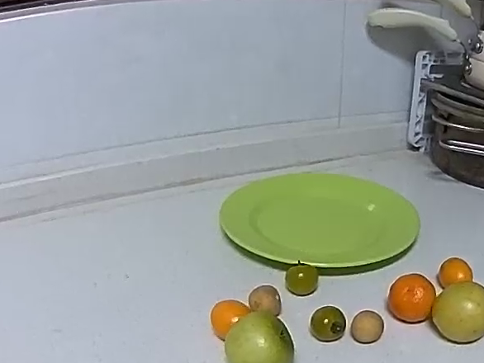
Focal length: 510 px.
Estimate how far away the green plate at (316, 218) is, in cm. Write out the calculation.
Physical size ≈ 22.1 cm
Edge pixels: (221, 211), (419, 229)
Size in pixels = √((419 - 221)² + (229 - 211)²) = 199 px
Distance = focal length × physical size / size in pixels = 510 × 22.1 / 199 = 56.6 cm
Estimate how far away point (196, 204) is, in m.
0.626
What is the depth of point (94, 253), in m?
0.518
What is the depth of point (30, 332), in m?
0.397
